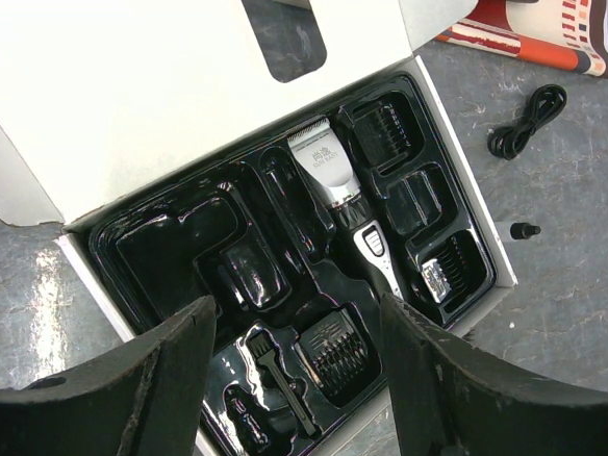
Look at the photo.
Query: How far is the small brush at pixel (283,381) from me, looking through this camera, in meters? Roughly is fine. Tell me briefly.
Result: The camera is 0.27 m from the small brush at pixel (283,381).
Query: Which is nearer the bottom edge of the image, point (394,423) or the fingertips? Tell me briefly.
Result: Point (394,423) is closer to the bottom edge than the fingertips.
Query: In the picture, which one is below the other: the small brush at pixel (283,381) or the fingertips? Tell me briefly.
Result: In the picture, the small brush at pixel (283,381) is below the fingertips.
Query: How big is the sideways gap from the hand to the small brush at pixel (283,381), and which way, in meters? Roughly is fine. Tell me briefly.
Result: Just about 0.01 m to the left.
